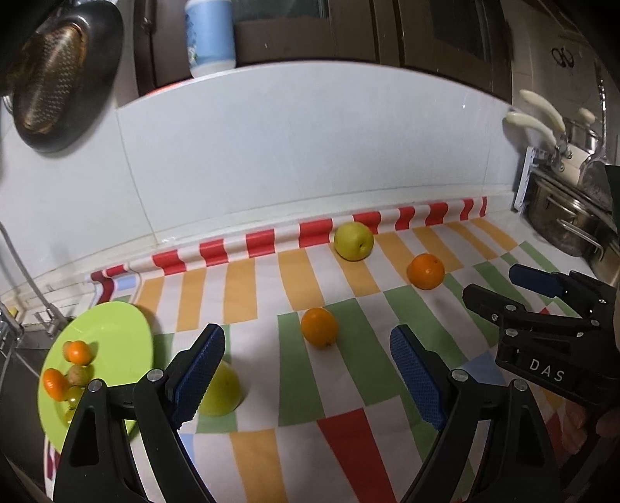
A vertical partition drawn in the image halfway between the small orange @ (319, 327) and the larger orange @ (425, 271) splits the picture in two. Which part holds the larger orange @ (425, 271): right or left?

right

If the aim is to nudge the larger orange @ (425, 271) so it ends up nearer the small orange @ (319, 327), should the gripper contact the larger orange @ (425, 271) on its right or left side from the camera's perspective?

right

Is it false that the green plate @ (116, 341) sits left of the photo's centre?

no

